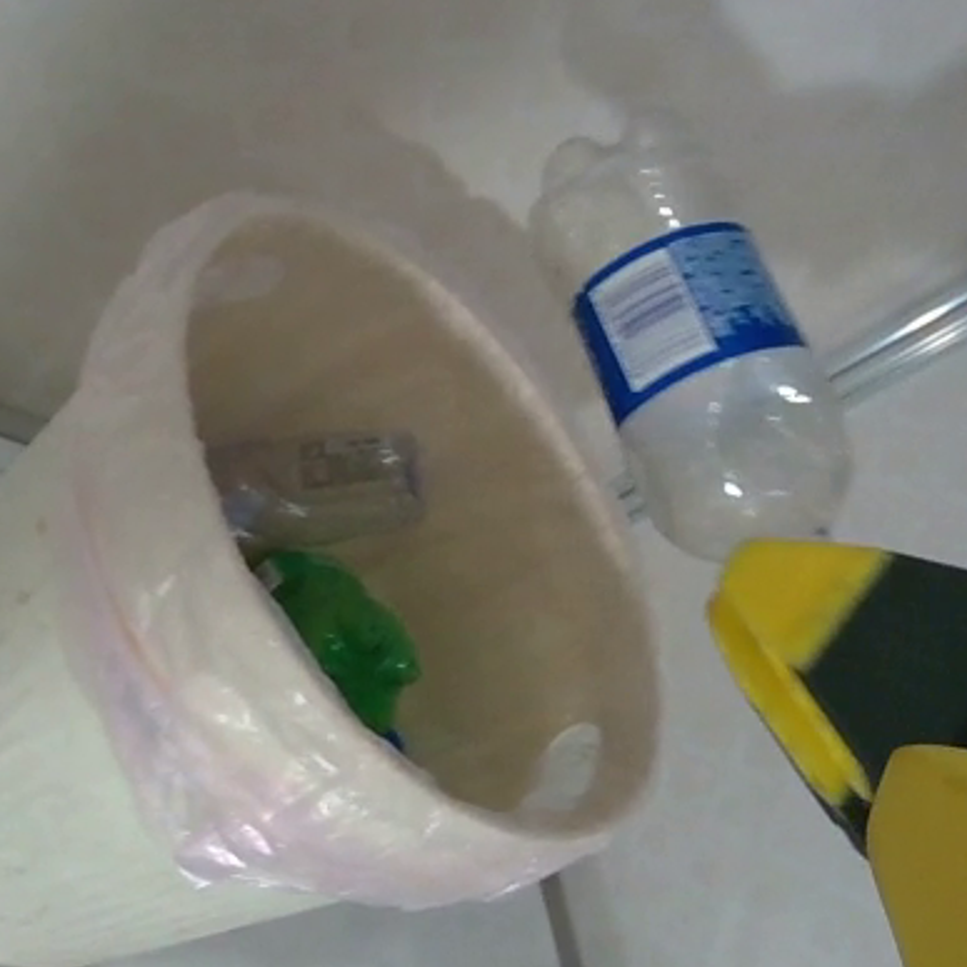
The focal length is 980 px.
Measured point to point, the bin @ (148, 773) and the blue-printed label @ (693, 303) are 21 centimeters apart.
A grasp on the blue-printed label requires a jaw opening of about 5 centimeters.
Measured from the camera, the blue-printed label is 26 centimeters away.
